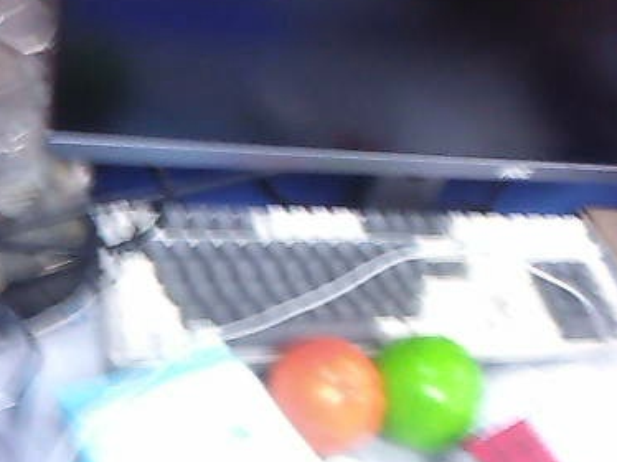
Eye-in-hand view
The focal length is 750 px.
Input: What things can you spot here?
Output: I can see a monitor, a keyboard, a pale cable, an orange ball-like object, a green ball-like object, a white and light blue item, something small and red, and some crinkly clear material with dark cables.
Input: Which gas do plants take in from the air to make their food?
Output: Carbon dioxide
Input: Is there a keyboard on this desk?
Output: Yes, there is a keyboard on the desk.
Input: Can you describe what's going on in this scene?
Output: This is a blurry view of a cluttered desk, with a dark monitor behind a keyboard that has a pale cable lying across it. Two round objects, one orange and one green, sit side by side in front, next to a white and light blue item. Dark cables and some shiny, crinkly material are bunched up on the left.
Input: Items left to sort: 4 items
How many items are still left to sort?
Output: There are 4 items left to sort.
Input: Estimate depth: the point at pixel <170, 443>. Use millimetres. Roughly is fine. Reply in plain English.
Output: Estimated at 443mm.
